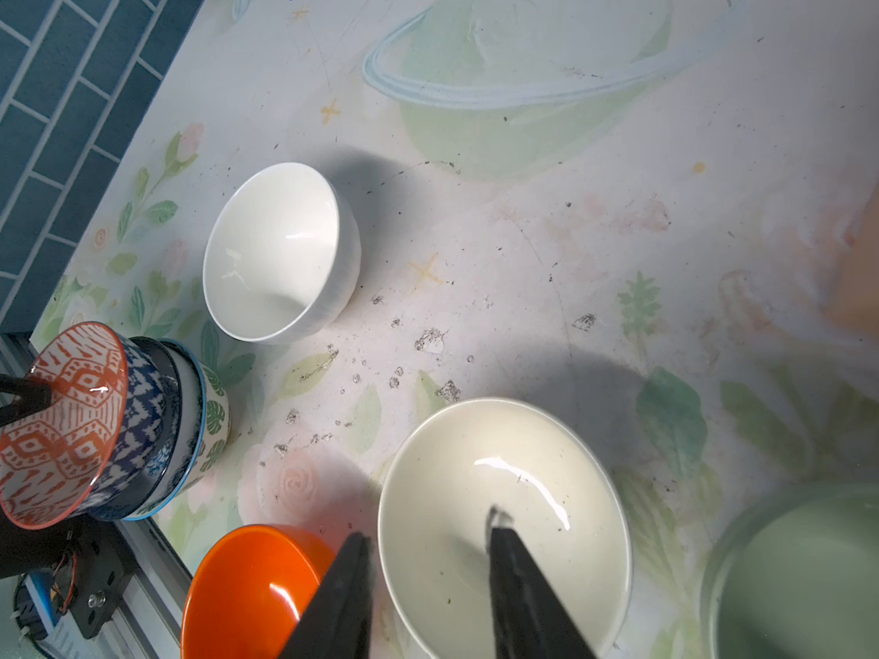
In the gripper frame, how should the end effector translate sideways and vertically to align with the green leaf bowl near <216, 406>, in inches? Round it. You'd move 6 in left and 4 in down.
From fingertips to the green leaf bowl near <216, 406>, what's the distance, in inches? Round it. I'd put it at 10 in.
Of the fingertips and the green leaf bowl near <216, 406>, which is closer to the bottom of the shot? The fingertips are closer to the bottom edge than the green leaf bowl near <216, 406>.
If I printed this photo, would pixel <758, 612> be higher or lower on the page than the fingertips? In the photo, pixel <758, 612> appears lower than the fingertips.
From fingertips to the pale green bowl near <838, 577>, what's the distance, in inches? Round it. I'd put it at 8 in.
